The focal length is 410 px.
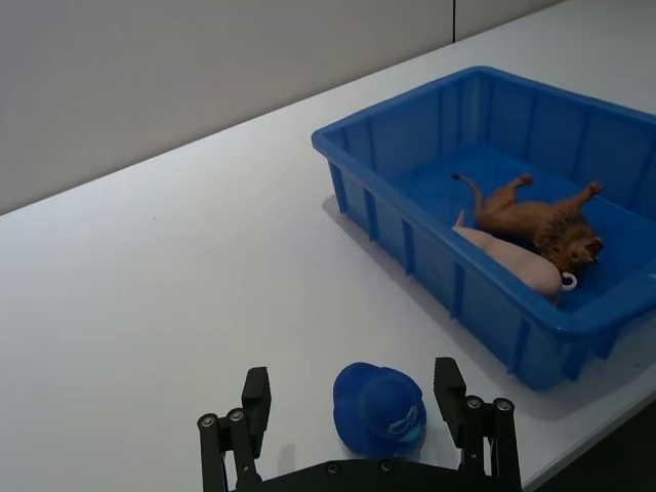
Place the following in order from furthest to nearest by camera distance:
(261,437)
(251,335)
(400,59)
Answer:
(400,59) > (251,335) > (261,437)

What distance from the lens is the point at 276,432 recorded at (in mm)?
217

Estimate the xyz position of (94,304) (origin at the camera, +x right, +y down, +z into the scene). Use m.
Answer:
(-0.175, 0.048, 0.298)

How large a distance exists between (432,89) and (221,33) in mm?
269

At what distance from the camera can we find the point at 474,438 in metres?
0.143

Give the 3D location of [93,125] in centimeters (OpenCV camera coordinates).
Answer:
(-26.1, -12.6, 44.3)

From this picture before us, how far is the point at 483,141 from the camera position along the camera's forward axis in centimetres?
37.6

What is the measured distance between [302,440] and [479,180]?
24.5 cm

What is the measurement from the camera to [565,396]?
20.7cm

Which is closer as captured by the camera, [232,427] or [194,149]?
[232,427]

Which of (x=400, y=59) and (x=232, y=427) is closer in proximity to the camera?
(x=232, y=427)

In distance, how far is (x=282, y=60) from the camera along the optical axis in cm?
51.1

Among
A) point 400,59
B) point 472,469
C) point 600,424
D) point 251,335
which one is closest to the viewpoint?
point 472,469

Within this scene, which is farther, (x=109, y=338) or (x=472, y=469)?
(x=109, y=338)

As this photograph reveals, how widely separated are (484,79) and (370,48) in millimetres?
260

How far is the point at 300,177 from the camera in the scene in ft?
1.305

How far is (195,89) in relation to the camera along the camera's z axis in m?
0.477

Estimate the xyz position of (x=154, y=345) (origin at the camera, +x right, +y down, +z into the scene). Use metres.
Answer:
(-0.116, 0.070, 0.266)

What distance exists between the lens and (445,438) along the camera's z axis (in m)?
0.203

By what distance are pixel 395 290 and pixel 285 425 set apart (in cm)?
11.1

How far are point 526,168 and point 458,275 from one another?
7.00 inches

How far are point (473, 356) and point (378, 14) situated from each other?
0.480m

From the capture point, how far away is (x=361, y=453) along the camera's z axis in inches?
7.57
